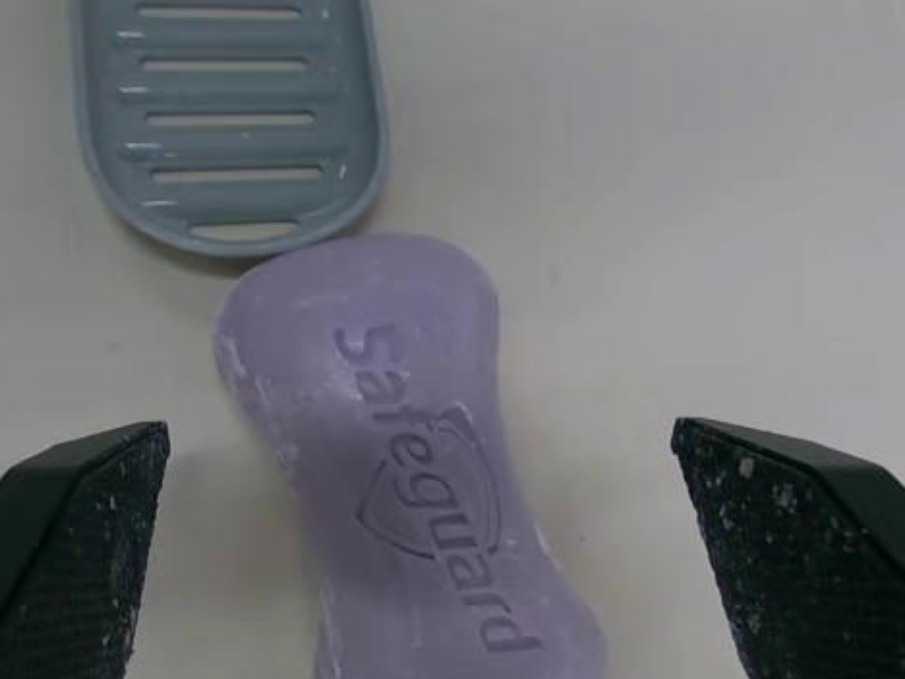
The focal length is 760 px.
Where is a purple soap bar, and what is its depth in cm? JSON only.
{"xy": [457, 664], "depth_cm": 10.2}
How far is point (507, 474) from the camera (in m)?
0.112
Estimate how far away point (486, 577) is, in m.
0.105
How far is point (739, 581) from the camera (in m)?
0.088
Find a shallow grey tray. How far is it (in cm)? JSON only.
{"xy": [229, 99], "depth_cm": 13.9}
